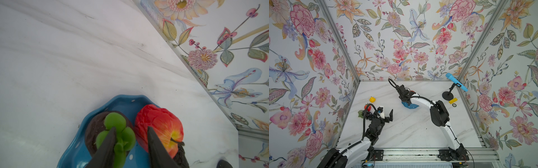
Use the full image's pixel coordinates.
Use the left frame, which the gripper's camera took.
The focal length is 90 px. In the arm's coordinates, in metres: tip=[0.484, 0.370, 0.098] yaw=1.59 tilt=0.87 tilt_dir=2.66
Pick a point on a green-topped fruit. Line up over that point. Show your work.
Green-topped fruit: pixel (116, 120)
Going straight down, the gripper lands at: (130, 133)
Gap right in the picture ≈ -0.015 m
Gap up in the picture ≈ 0.011 m
Picture right, in the arm's axes = (cos(yaw), sin(yaw)) = (cos(1.59), sin(1.59)) = (-0.019, 1.000)
Picture up, in the arm's axes = (-sin(yaw), cos(yaw)) = (-1.000, -0.019)
Move = gap right × picture right + gap up × picture up = -0.015 × (-0.019, 1.000) + 0.011 × (-1.000, -0.019) = (-0.011, -0.015) m
Target = tip + move = (0.484, 0.370) + (-0.011, -0.015) = (0.473, 0.355) m
Distance to move = √((-0.011)² + (-0.015)²) = 0.019 m
Lined up already (within 0.02 m)? 0.019 < 0.02, so yes
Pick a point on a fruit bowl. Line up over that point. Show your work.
Fruit bowl: pixel (123, 100)
Going straight down, the gripper lands at: (130, 133)
Gap right in the picture ≈ 0.016 m, ignoring height (the point only appears left of the landing spot because of the viewpoint)
Gap up in the picture ≈ 0.036 m
Picture right, in the arm's axes = (cos(yaw), sin(yaw)) = (cos(1.59), sin(1.59)) = (-0.019, 1.000)
Picture up, in the arm's axes = (-sin(yaw), cos(yaw)) = (-1.000, -0.019)
Move = gap right × picture right + gap up × picture up = 0.016 × (-0.019, 1.000) + 0.036 × (-1.000, -0.019) = (-0.036, 0.015) m
Target = tip + move = (0.484, 0.370) + (-0.036, 0.015) = (0.448, 0.385) m
Distance to move = √((-0.036)² + 0.015²) = 0.039 m
Lined up already (within 0.02 m)? 0.039 ≥ 0.02, so no
